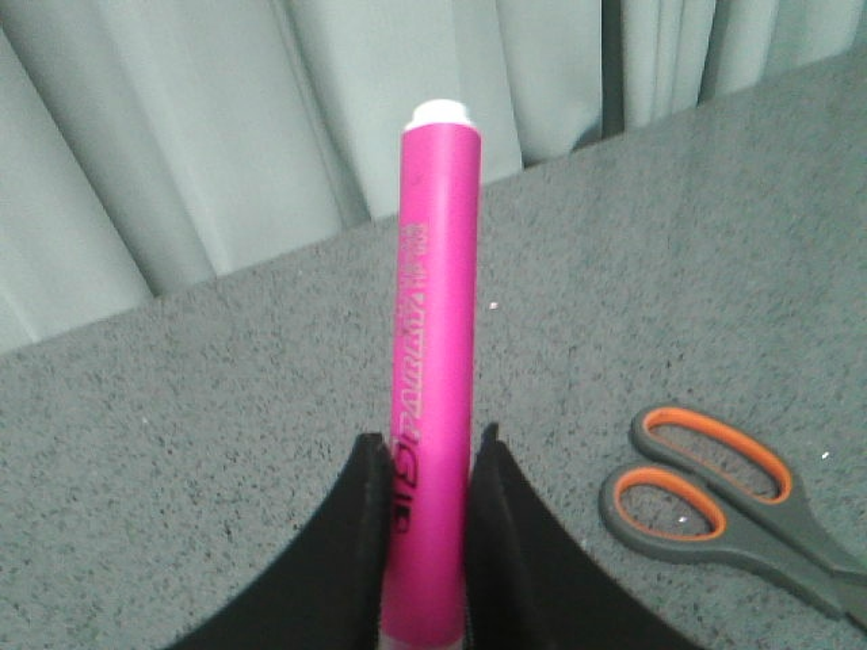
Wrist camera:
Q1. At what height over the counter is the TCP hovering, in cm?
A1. 16.1

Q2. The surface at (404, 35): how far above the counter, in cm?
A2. 11.9

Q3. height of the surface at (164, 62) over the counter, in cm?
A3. 13.9

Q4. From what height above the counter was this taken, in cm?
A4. 26.1

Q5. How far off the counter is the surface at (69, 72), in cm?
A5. 13.5

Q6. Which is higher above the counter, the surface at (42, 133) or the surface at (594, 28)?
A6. surface at (42, 133)

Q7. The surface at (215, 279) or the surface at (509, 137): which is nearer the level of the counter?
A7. surface at (215, 279)

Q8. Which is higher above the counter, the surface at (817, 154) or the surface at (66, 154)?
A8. surface at (66, 154)

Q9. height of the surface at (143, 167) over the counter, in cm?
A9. 7.5

